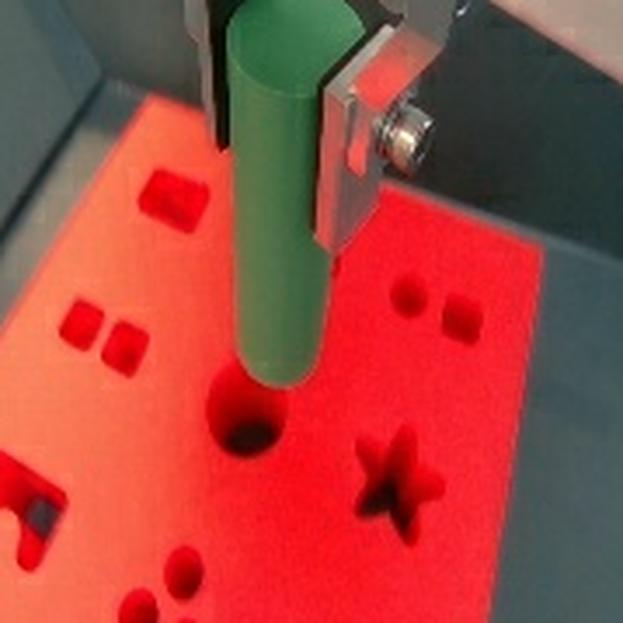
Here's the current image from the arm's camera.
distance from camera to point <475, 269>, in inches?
Estimated at 10.7 in.
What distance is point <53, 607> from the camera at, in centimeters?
Looks like 19.9 cm.
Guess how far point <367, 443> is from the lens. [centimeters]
Approximately 23.6 cm.
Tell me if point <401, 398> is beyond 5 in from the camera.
yes
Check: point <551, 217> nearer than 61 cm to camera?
yes
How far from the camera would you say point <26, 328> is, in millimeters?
It's about 247 mm away.
